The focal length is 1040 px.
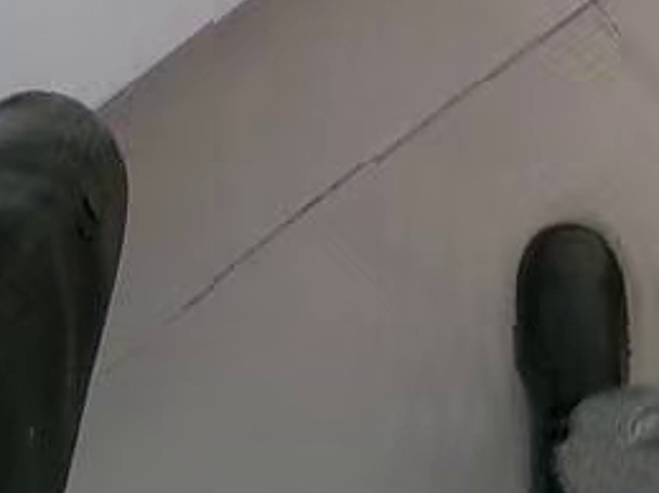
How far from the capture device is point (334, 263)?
26.47 inches

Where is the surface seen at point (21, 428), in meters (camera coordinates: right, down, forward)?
(-0.021, 0.012, 0.076)

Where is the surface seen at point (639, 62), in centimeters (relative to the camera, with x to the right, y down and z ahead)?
(19.8, -11.7, 64.4)

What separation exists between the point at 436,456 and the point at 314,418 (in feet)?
0.263

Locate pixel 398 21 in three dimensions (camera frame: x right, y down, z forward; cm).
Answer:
(4.4, -14.5, 65.7)

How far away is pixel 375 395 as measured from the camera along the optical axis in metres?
0.671

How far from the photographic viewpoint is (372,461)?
672mm

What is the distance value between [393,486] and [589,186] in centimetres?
22.5

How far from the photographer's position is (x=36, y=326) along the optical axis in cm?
7.7

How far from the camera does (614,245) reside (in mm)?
654

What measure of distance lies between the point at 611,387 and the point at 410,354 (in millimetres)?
125

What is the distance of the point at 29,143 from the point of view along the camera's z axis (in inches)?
3.57

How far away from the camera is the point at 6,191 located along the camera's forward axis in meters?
0.082

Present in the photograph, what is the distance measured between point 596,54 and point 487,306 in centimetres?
17.5

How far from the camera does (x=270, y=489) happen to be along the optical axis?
0.679 m

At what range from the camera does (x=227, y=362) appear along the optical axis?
2.239 ft
